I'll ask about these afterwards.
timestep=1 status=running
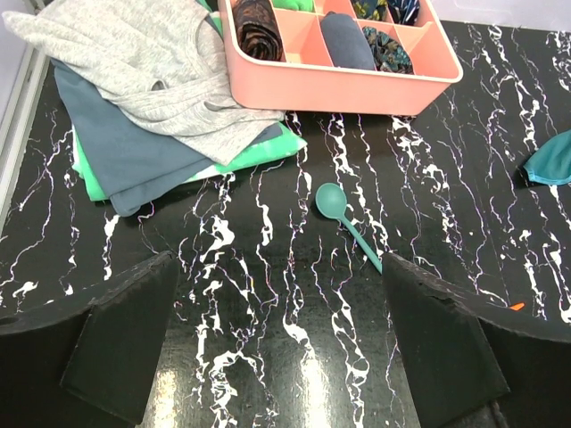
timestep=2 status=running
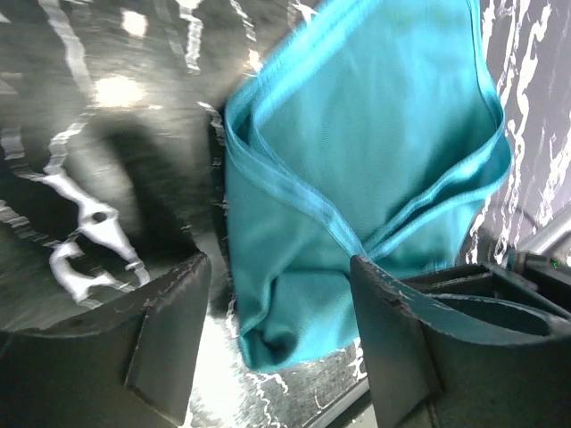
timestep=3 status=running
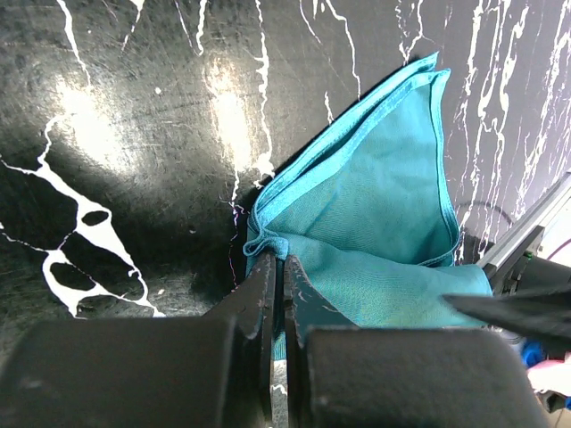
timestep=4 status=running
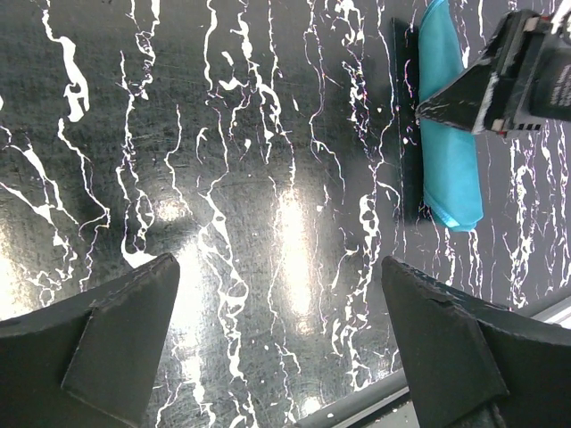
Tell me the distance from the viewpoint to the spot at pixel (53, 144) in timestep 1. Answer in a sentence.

Relative to the camera, the spot at pixel (53, 144) in timestep 1 sits at a depth of 421 mm.

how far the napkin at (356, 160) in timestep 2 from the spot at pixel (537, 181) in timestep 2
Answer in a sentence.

The napkin at (356, 160) in timestep 2 and the spot at pixel (537, 181) in timestep 2 are 295 mm apart.

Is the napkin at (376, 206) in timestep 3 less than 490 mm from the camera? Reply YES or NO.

YES

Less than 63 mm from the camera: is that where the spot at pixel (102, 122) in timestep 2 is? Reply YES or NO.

NO

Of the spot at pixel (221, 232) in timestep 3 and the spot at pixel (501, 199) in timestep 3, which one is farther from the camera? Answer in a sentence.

Of the spot at pixel (501, 199) in timestep 3 and the spot at pixel (221, 232) in timestep 3, the camera is farther from the spot at pixel (501, 199) in timestep 3.

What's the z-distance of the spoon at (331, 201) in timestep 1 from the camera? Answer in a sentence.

The distance between the lens and the spoon at (331, 201) in timestep 1 is 431 mm.

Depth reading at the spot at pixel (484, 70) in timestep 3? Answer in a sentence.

Looking through the camera, the spot at pixel (484, 70) in timestep 3 is about 257 mm away.

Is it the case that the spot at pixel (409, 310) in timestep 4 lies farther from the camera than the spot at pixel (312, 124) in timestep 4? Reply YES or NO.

NO

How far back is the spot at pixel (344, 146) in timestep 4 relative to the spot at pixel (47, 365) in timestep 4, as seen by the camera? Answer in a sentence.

The depth gap between the spot at pixel (47, 365) in timestep 4 and the farther spot at pixel (344, 146) in timestep 4 is 274 mm.

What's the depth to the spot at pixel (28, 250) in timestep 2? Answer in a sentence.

Along the camera's viewing axis, the spot at pixel (28, 250) in timestep 2 is 113 mm out.

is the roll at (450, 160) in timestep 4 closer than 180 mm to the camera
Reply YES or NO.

NO

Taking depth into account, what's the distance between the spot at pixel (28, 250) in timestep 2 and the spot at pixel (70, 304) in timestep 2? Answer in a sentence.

A straight line from the spot at pixel (28, 250) in timestep 2 to the spot at pixel (70, 304) in timestep 2 would be 26 mm long.

